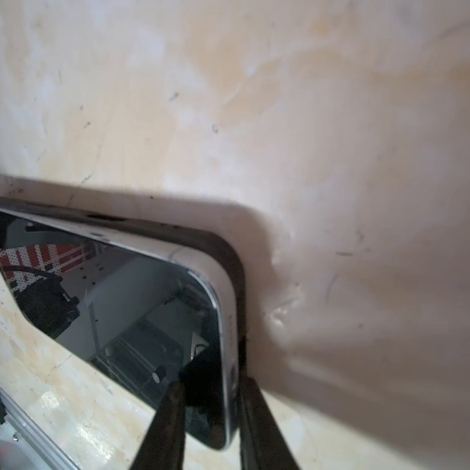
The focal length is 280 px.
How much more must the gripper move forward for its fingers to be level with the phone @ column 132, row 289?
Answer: 0.5in
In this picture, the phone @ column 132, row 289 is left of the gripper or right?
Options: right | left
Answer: left
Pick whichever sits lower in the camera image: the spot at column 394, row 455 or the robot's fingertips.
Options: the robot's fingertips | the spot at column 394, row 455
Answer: the spot at column 394, row 455
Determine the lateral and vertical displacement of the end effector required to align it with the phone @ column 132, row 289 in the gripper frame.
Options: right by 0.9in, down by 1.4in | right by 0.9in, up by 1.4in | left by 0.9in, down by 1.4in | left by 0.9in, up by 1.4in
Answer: left by 0.9in, up by 1.4in
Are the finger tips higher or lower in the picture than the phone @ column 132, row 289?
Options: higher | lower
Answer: lower
